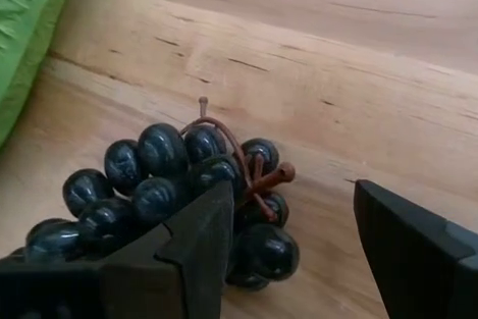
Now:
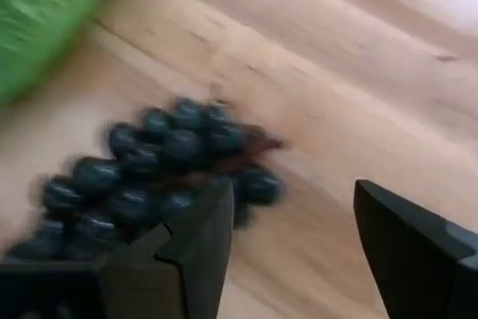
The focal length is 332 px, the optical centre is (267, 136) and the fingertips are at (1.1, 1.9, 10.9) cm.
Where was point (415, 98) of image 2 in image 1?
[467, 41]
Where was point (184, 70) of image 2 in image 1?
[159, 86]
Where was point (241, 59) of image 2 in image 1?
[221, 55]
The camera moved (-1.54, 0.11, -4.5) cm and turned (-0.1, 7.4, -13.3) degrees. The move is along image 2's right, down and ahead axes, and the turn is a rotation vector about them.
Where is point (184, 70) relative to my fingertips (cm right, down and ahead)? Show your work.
Match in image 1: (159, 86)
Lens distortion: small
With the camera's turn undone = (159, 86) rotated by (0.1, -7.4, 13.3) degrees = (125, 53)
Parallax in x = 125 - 184 = -59 px
Pixels from centre = 125 - 267 = -142 px
Depth = (focal length × move right - pixels from centre × move ahead) / parallax = (332 × (-1.54) - (-142) × (-4.5)) / (-59) = (-511.28 - 639) / (-59) = -1150.28 / (-59) = 19.5 cm
Right of the camera = (x - centre x) × depth / focal length = (184 - 267) × 19.5 / 332 = -4.9 cm
Down from the camera = (y - centre y) × depth / focal length = (70 - 136) × 19.5 / 332 = -3.9 cm
From the fingertips = (right, down, depth) - fingertips = (-4.9, -3.9, 19.5) - (1.1, 1.9, 10.9) = (-6.0, -5.8, 8.6) cm
Would the fingertips close on that exact spot? no
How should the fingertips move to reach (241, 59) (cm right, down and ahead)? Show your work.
Match in image 1: (221, 55)
Lens distortion: small
With the camera's turn undone = (221, 55) rotated by (0.1, -7.4, 13.3) degrees = (197, 39)
Parallax in x = 197 - 241 = -44 px
Pixels from centre = 197 - 267 = -70 px
Depth = (focal length × move right - pixels from centre × move ahead) / parallax = (332 × (-1.54) - (-70) × (-4.5)) / (-44) = (-511.28 - 315) / (-44) = -826.28 / (-44) = 18.8 cm
Right of the camera = (x - centre x) × depth / focal length = (241 - 267) × 18.8 / 332 = -1.5 cm
Down from the camera = (y - centre y) × depth / focal length = (59 - 136) × 18.8 / 332 = -4.4 cm
From the fingertips = (right, down, depth) - fingertips = (-1.5, -4.4, 18.8) - (1.1, 1.9, 10.9) = (-2.6, -6.3, 7.9) cm
Would the fingertips close on that exact spot? no
